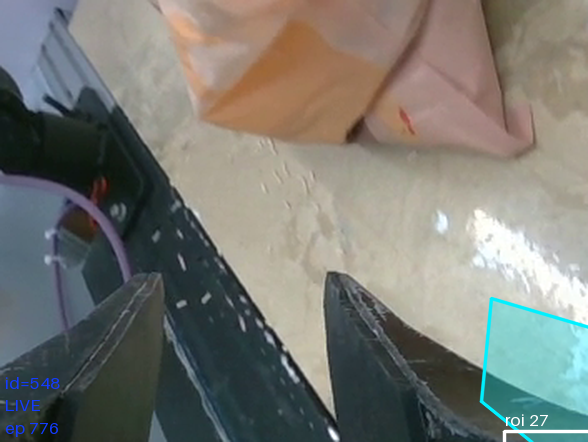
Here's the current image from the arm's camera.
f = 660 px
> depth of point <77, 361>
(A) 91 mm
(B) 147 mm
(A)
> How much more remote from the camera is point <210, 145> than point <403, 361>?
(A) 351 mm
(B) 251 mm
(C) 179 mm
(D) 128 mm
(A)
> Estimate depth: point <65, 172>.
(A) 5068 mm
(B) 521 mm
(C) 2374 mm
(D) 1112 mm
(B)
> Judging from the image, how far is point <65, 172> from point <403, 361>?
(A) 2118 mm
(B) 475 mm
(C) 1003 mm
(B)
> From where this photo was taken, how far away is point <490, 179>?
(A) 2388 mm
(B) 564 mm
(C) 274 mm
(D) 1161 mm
(C)
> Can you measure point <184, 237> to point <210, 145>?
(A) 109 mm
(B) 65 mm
(B)
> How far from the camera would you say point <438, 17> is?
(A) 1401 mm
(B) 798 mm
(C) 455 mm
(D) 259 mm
(D)
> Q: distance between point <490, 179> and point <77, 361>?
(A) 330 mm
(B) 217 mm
(B)
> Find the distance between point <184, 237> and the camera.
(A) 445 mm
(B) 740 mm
(A)
